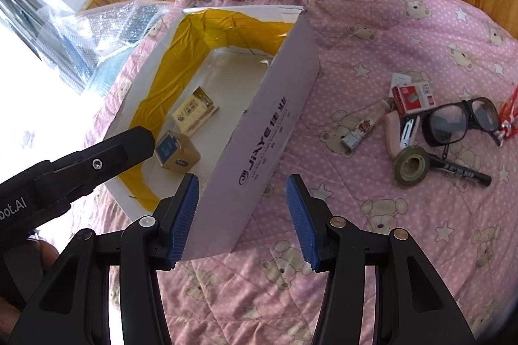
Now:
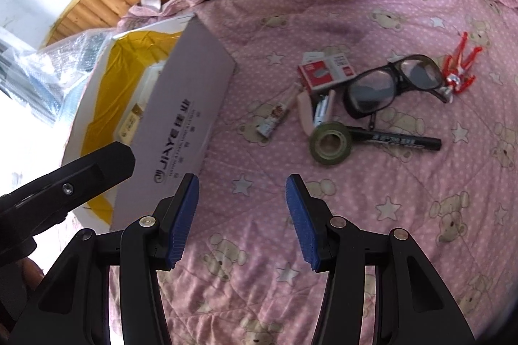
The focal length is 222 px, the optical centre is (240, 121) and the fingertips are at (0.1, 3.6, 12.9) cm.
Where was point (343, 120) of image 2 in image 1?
[422, 146]
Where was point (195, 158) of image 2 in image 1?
[274, 160]
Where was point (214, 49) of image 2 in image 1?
[312, 48]
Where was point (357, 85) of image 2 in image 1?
[436, 115]
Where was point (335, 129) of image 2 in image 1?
[419, 154]
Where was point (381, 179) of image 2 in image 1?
[443, 204]
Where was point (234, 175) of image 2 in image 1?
[313, 183]
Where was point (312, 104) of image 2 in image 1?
[400, 125]
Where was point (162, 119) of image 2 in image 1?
[261, 115]
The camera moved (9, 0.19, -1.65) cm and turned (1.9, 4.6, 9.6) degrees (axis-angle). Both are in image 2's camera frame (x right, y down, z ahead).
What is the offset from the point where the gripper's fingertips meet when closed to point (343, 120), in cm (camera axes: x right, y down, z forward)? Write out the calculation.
Match in image 1: (422, 146)
Lens distortion: too large to triangulate
Depth ~ 24.3 cm
Right of the camera ~ 12.2 cm
Down from the camera ~ -0.1 cm
Offset = (right, down, depth) - fingertips = (12.2, -0.1, 24.3) - (0.1, 3.6, 12.9) = (12.1, -3.7, 11.4) cm
Is that point where the fingertips would close? no
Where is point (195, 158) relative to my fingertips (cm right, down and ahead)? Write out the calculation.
Match in image 1: (274, 160)
Lens distortion: small
Without the rotation = (274, 160) rotated by (-1.9, -4.6, -9.6) degrees = (263, 162)
Shift in x = 263 - 195 = 68 px
Pixels from centre = 263 - 240 = 23 px
Depth = (focal length * move right - pixels from centre * move ahead) / shift = (222 * 9 - 23 * (-1.65)) / 68 = (1998 - (-37.95)) / 68 = 2035.95 / 68 = 29.9 cm
Right of the camera ~ -6.2 cm
Down from the camera ~ 5.1 cm
Offset = (right, down, depth) - fingertips = (-6.2, 5.1, 29.9) - (0.1, 3.6, 12.9) = (-6.3, 1.5, 17.0) cm
Is that point where the fingertips would close? no
